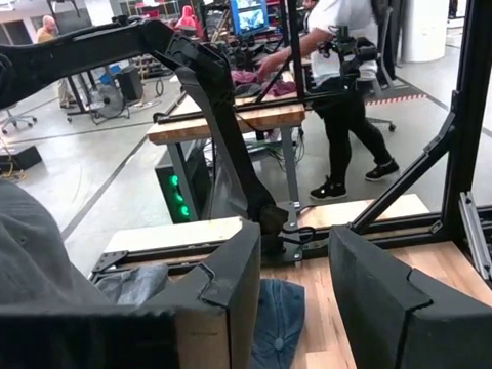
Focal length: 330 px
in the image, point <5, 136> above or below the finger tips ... above
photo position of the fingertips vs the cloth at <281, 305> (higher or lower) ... higher
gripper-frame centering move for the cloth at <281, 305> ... right by 0.9 centimetres, then down by 29.7 centimetres
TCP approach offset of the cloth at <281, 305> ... 32.8 centimetres
